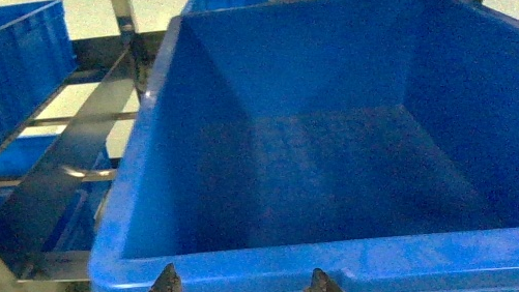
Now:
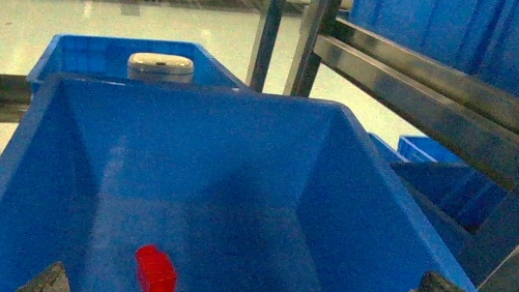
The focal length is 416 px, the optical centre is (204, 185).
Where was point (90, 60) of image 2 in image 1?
[231, 4]
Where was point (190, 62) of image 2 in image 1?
out of view
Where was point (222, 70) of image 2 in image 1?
out of view
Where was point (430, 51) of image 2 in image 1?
out of view
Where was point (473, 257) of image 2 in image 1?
out of view
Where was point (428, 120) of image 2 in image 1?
out of view
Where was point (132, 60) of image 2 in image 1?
out of view
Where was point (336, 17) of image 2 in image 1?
out of view
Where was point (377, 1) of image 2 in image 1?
out of view
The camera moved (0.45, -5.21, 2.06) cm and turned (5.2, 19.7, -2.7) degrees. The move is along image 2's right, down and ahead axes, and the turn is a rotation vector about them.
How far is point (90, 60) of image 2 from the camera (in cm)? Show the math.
In image 1: (231, 4)
Lens distortion: small
Without the rotation = (231, 4) rotated by (-5.2, -19.7, 2.7) degrees = (94, 40)
Shift in y = 40 - 60 = -20 px
Pixels from centre = 40 - 185 = -145 px
Depth = (focal length × move down - pixels from centre × move ahead) / shift = (416 × (-5.21) - (-145) × 2.06) / (-20) = (-2167.36 - (-298.7)) / (-20) = -1868.66 / (-20) = 93.4 cm
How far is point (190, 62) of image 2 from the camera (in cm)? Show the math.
In image 1: out of view, so can't triangulate
Estimated depth ≈ 85.1 cm
